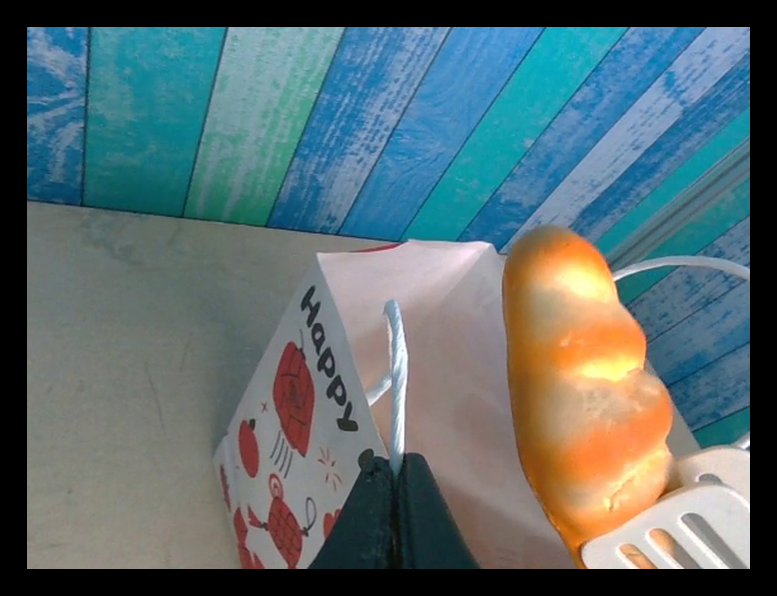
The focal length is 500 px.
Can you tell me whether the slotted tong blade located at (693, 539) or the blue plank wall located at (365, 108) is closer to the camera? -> the slotted tong blade
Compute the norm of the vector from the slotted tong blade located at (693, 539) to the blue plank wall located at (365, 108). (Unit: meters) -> 0.463 metres
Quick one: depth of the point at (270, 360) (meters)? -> 0.270 metres
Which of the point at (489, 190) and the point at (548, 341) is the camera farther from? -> the point at (489, 190)
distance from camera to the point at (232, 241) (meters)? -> 0.540 metres
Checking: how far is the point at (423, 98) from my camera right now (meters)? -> 0.519 metres
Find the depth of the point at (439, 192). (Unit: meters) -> 0.644 metres
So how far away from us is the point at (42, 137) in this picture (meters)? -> 0.432 metres
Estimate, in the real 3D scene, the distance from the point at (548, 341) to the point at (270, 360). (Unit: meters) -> 0.165 metres
